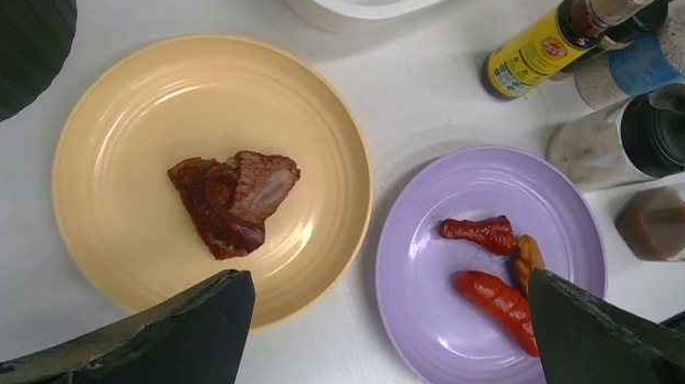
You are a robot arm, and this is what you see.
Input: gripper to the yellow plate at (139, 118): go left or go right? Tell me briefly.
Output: Should be left.
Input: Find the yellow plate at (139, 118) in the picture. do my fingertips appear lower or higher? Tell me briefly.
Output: The fingertips are lower in the picture.
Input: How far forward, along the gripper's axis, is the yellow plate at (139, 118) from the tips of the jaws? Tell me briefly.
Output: Looks like 174 mm.
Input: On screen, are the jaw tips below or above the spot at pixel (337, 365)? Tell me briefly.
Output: The jaw tips appear above the spot at pixel (337, 365) in the photo.
